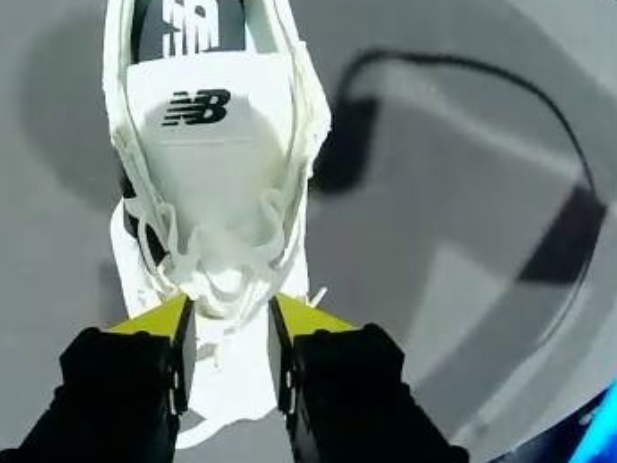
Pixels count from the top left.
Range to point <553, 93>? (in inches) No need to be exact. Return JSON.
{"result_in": 12}
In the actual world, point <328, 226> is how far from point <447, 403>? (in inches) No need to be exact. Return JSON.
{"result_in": 9}
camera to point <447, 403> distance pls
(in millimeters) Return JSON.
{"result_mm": 325}
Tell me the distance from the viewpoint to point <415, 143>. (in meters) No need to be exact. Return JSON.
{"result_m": 0.26}
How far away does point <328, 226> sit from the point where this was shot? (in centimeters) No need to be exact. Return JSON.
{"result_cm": 25}
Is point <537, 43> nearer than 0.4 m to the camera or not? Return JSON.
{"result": true}
